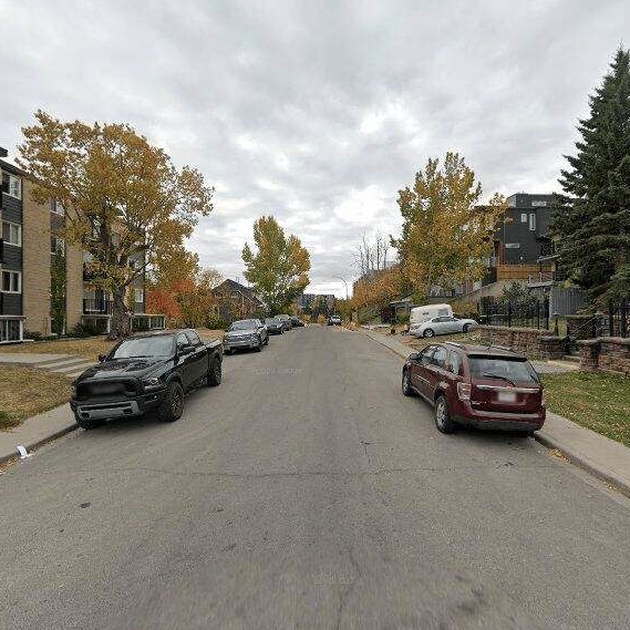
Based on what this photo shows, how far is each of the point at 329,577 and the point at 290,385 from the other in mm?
7702

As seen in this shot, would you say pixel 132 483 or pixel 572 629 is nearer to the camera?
pixel 572 629

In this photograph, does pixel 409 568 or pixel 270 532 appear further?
pixel 270 532

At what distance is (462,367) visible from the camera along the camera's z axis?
6374mm

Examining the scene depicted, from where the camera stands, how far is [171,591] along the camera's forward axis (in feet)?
9.37

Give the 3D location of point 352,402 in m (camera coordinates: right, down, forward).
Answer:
(0.88, 2.03, 8.72)

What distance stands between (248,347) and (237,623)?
1712 cm

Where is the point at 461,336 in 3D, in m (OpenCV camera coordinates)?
(9.07, 1.32, 23.13)

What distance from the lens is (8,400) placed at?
28.4 ft

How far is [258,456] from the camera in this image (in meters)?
5.52

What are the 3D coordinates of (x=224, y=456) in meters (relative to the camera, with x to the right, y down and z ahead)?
(-1.33, 2.08, 5.56)

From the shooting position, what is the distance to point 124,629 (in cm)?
252

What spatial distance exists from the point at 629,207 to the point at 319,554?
24.1 meters

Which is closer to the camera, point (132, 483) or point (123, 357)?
point (132, 483)

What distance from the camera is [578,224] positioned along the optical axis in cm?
2103

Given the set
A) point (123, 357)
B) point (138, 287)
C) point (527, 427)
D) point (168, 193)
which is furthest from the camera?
point (138, 287)

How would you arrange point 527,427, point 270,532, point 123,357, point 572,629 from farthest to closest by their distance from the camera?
point 123,357
point 527,427
point 270,532
point 572,629

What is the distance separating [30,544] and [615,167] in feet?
84.2

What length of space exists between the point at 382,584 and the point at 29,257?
30450mm

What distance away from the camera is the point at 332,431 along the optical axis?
261 inches

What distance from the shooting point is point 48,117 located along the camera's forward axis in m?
18.8

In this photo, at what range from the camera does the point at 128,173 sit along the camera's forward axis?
19.9m

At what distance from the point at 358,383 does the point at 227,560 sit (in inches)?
316
